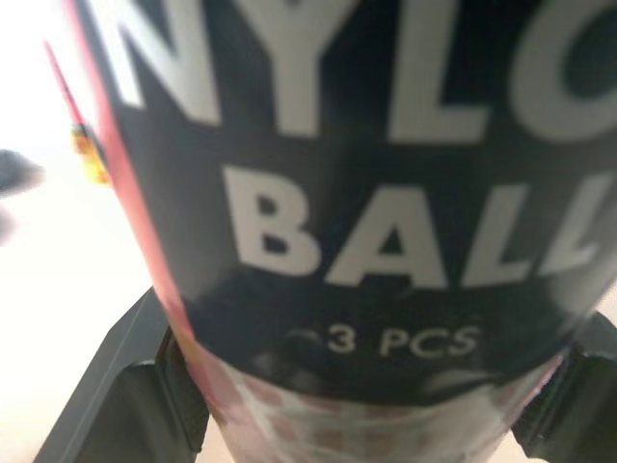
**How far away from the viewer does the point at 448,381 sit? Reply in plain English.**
The range from the camera to the point at 448,381 is 2.6 in.

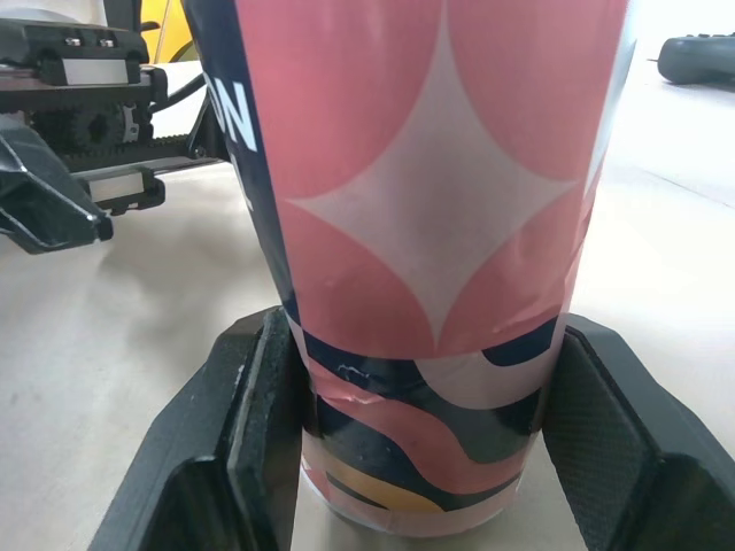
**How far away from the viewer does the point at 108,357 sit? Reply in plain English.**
The range from the camera to the point at 108,357 is 5.5 in.

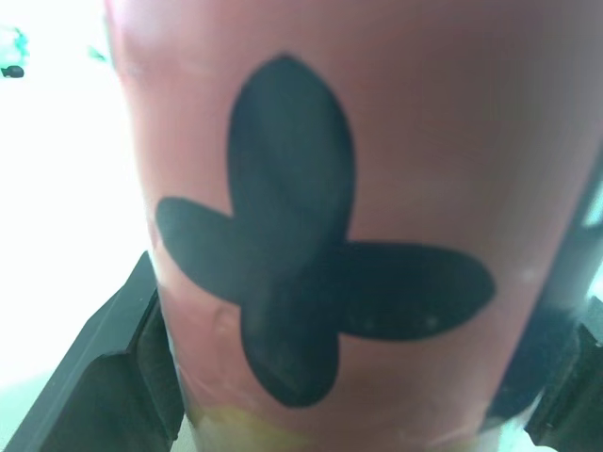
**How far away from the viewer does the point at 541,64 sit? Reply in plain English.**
The range from the camera to the point at 541,64 is 1.8 in.

